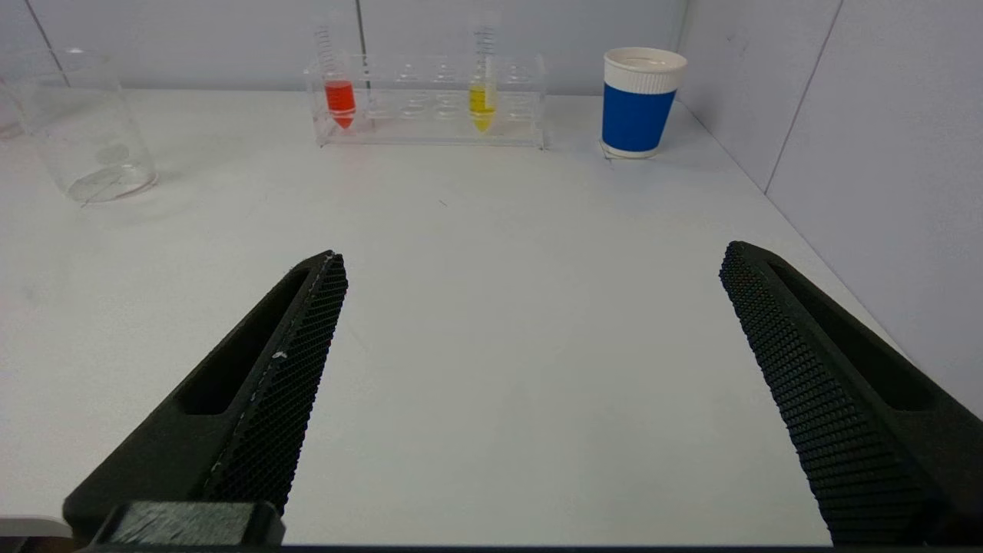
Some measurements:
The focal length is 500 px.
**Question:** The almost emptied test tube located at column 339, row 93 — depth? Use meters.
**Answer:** roughly 0.499 m

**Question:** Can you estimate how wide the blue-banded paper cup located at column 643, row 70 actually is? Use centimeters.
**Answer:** roughly 6.4 cm

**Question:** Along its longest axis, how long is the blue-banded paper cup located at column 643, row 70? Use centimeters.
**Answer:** roughly 10.7 cm

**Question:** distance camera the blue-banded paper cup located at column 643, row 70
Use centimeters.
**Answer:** roughly 44.5 cm

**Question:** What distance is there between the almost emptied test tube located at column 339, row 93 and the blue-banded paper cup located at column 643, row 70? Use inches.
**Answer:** roughly 11.5 in

